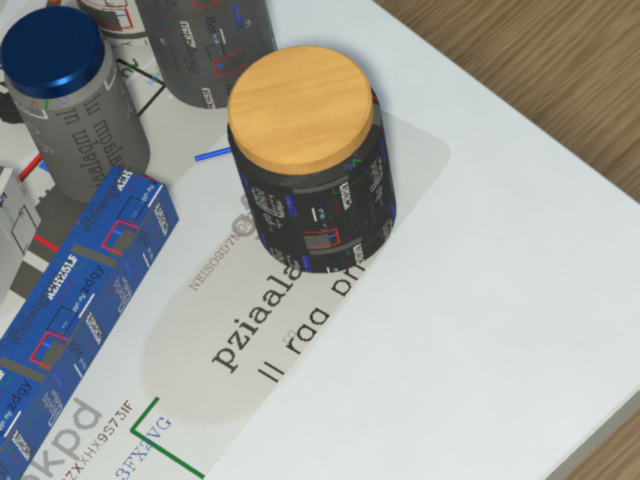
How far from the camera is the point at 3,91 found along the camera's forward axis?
1070 millimetres

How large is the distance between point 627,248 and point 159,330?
0.288 meters

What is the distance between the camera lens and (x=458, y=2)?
2163mm

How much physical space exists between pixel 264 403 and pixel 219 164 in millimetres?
176

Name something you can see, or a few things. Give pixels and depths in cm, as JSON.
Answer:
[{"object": "jar", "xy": [72, 99], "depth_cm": 91.8}]

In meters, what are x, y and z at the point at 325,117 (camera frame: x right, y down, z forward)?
(0.003, -0.068, 0.870)

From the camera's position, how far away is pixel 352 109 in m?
0.871

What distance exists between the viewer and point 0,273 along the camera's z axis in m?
0.969

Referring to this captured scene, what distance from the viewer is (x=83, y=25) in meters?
0.923

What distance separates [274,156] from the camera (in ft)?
2.825

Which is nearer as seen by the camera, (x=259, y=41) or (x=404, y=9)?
(x=259, y=41)

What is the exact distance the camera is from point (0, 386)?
0.901m

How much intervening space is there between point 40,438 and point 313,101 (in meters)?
0.256

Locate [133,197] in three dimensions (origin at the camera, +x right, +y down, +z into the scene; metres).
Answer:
(-0.114, -0.026, 0.957)

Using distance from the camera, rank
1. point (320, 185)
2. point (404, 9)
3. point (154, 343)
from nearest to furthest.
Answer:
point (320, 185) → point (154, 343) → point (404, 9)

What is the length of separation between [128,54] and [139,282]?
0.184 meters

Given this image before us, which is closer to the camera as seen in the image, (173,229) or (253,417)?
(253,417)

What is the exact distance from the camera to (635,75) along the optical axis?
81.10 inches
